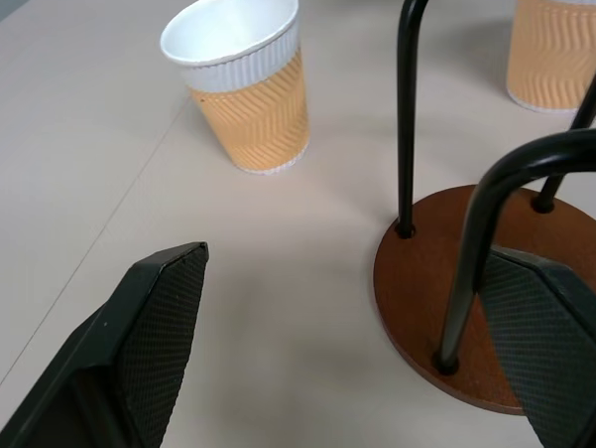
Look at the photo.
Comparing how far the spot at column 331, row 390 and the spot at column 566, row 427 are from the camera, the farther is the spot at column 331, row 390.
From the lens, the spot at column 556, row 17 is about 19.7 cm away.
The photo places the spot at column 192, row 12 at a depth of 22.8 cm.
Along the camera's viewing axis, the spot at column 569, row 237 is 17.9 cm out.
The spot at column 281, row 307 is at a depth of 19.5 cm.
The spot at column 537, row 38 lies at roughly 21.1 cm from the camera.
